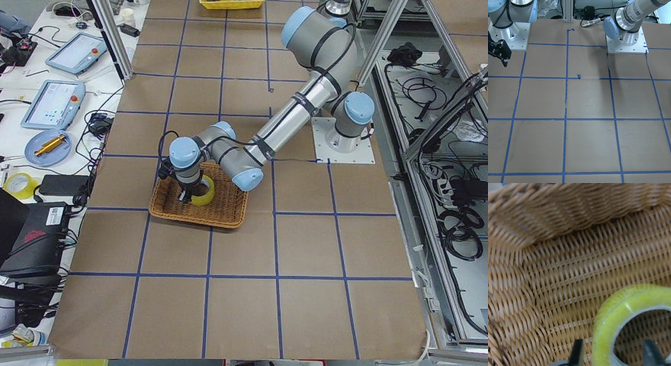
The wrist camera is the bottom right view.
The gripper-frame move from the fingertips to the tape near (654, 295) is 3.5 cm to the right, 4.6 cm up and 0.5 cm forward.
